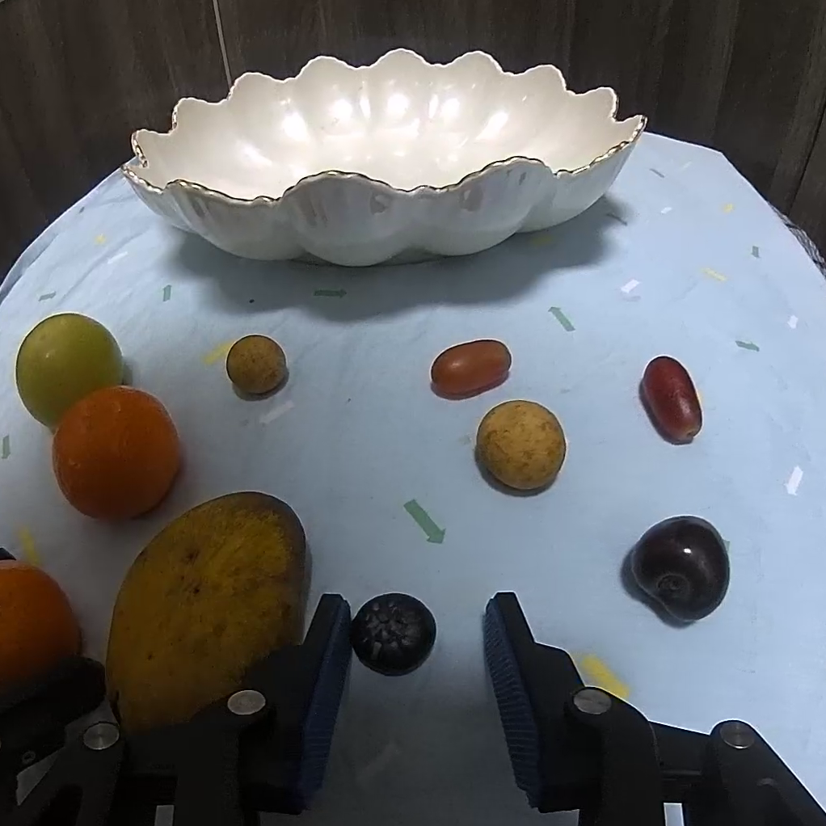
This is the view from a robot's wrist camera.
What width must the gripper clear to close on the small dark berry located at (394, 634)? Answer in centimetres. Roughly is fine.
In reality, the small dark berry located at (394, 634) is 2 cm wide.

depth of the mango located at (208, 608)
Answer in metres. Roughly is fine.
From the lens, the mango located at (208, 608) is about 0.10 m away.

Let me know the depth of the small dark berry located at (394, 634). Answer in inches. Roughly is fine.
The small dark berry located at (394, 634) has a depth from the camera of 5 in.

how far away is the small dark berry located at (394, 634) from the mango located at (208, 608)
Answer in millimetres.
Measured point to point, the mango located at (208, 608) and the small dark berry located at (394, 634) are 45 mm apart.

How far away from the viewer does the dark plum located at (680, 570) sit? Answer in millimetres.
Relative to the camera, the dark plum located at (680, 570) sits at a depth of 116 mm.

